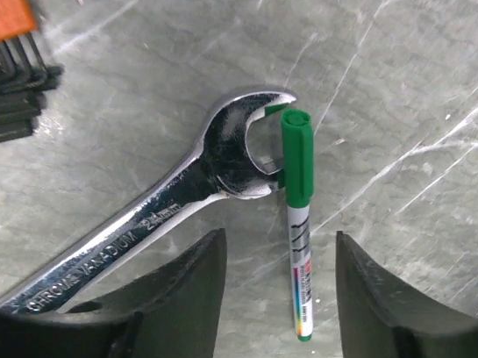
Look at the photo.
> am I lined up on the marker at (296, 118) to within 0.6 inches
(Y/N)
N
